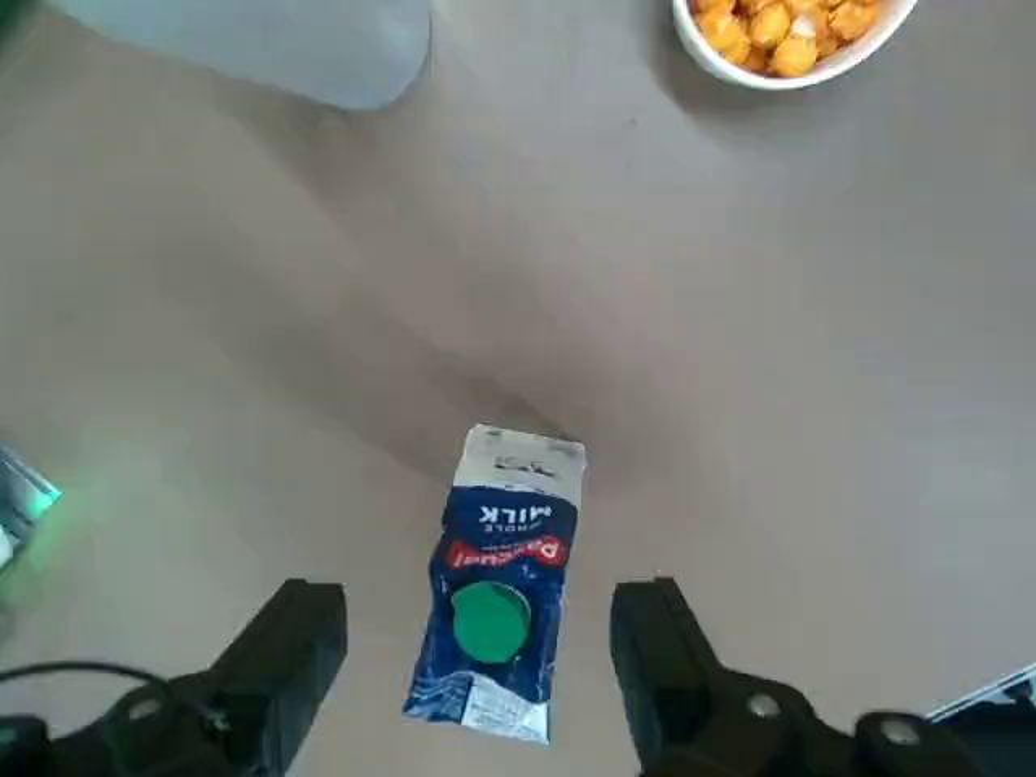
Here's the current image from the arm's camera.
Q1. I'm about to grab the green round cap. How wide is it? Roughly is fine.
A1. 3cm

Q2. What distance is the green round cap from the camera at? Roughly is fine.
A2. 26cm

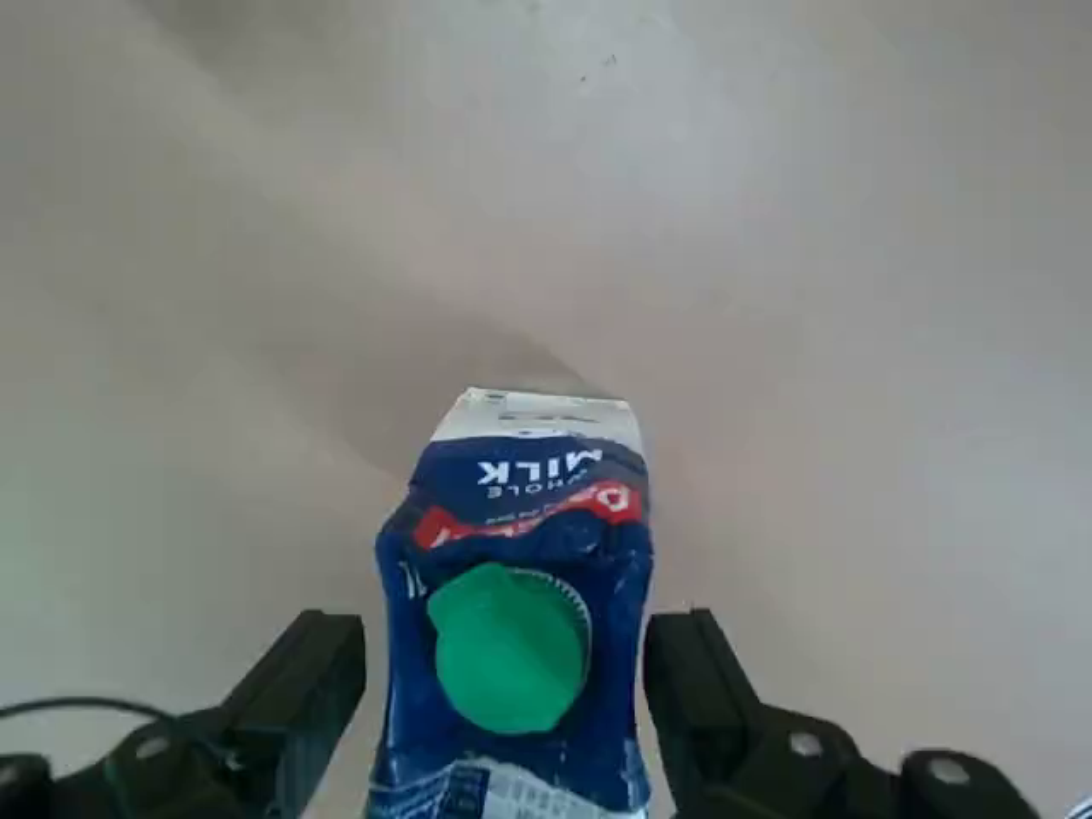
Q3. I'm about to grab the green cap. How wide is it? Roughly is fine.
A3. 3cm

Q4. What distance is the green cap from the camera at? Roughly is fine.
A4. 13cm

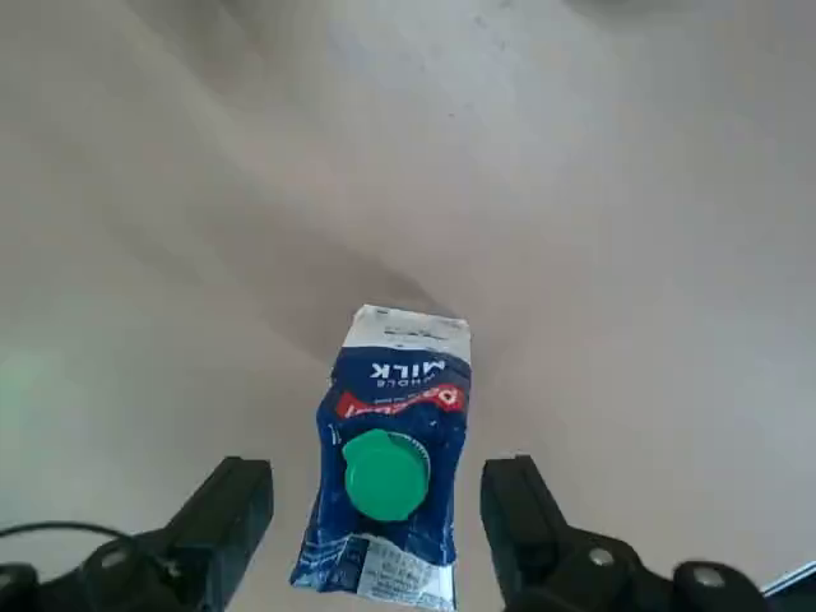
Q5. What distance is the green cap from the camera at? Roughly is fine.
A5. 18cm

